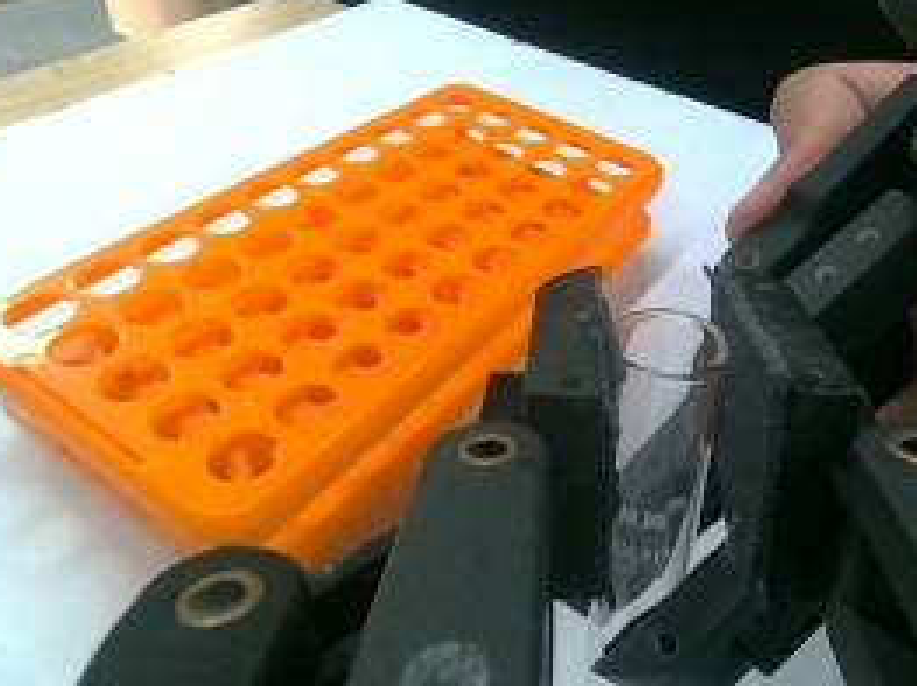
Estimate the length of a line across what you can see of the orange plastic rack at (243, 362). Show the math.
Physical size ≈ 23.7 cm
Opposite edges: (81, 470), (661, 181)
Size in the image = √((661 − 81)² + (470 − 181)²) = 648 px
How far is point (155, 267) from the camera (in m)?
0.248
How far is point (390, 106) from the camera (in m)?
0.460
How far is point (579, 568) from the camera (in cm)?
8.4
